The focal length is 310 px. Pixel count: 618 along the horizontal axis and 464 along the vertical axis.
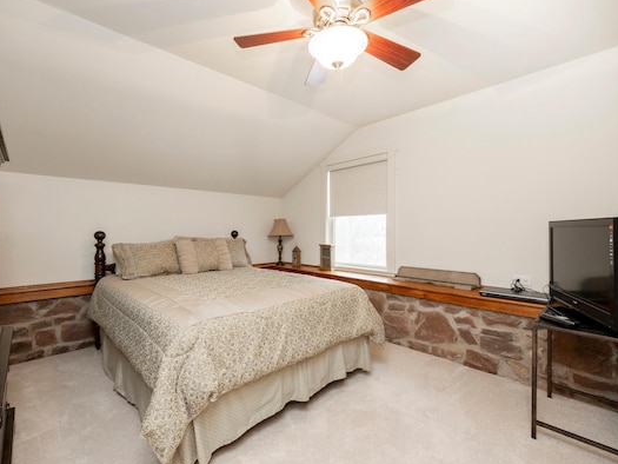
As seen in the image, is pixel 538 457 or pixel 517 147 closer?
pixel 538 457

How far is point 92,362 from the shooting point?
2.61 metres

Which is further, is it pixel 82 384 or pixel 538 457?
pixel 82 384

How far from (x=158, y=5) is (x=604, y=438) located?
142 inches

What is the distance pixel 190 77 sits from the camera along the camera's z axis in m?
2.44

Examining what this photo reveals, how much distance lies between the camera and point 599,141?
8.18ft

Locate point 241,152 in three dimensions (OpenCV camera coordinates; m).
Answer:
(-0.80, -0.93, 3.52)

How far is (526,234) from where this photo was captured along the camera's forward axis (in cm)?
278

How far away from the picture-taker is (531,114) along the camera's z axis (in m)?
2.75

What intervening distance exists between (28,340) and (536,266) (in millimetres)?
4475

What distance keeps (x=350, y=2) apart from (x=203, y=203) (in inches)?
117

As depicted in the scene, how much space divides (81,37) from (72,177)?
152 cm

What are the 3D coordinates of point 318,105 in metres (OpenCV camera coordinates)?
(0.08, -1.32, 3.20)

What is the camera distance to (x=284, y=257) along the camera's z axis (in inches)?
190

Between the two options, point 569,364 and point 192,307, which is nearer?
point 192,307

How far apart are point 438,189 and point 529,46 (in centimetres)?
130

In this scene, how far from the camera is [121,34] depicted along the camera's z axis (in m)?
1.96

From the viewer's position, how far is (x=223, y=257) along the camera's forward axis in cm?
345

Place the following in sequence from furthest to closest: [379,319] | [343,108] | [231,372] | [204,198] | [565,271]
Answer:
[204,198], [343,108], [379,319], [565,271], [231,372]

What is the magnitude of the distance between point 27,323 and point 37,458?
1.60m

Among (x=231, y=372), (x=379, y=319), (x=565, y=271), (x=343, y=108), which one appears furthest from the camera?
(x=343, y=108)

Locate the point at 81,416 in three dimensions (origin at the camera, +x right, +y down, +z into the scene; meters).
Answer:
(-1.47, 1.19, 1.86)

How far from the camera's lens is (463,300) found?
278cm
